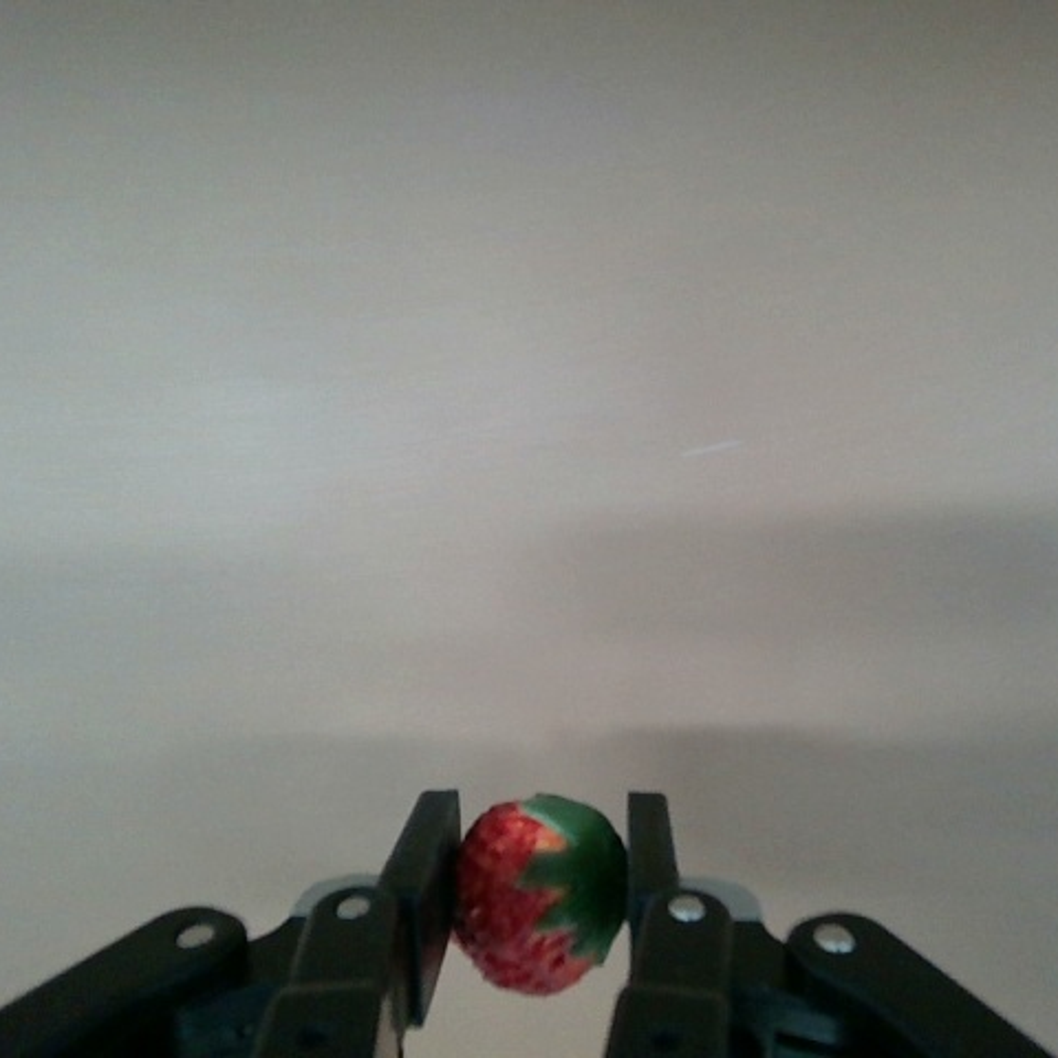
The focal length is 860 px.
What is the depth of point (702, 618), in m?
0.225
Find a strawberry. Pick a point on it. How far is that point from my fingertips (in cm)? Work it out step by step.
Where the fingertips would meet: pixel (546, 843), depth ≈ 16.4 cm
Strawberry: pixel (541, 871), depth ≈ 14.0 cm
Ahead = object depth − fingertip depth = 14.0 − 16.4 = -2.4 cm
Right of the fingertips ≈ 0.1 cm
Down from the fingertips ≈ -0.4 cm
Straight-line distance = √(ahead² + right² + down²) = √((-2.4)² + 0.1² + (-0.4)²) = 2.4 cm
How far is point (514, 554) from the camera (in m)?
0.227
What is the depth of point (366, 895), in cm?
12.0
